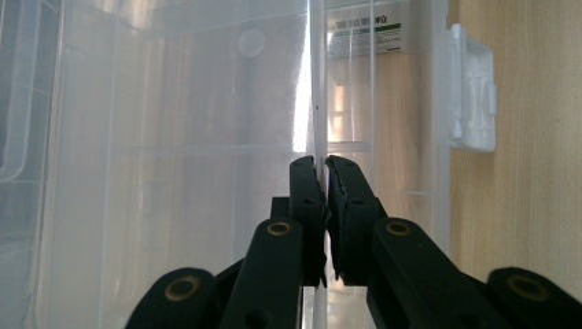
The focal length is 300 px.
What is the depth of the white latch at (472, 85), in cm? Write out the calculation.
Real span ≈ 6.7 cm
Endpoints: (472, 40), (472, 148)
Span in the image = 148 - 40 = 108 px
Distance from the camera = focal length × real span / span in the image = 300 × 6.7 / 108 = 18.6 cm
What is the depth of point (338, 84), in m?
0.279
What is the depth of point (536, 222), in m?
0.220
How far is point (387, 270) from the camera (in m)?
0.064
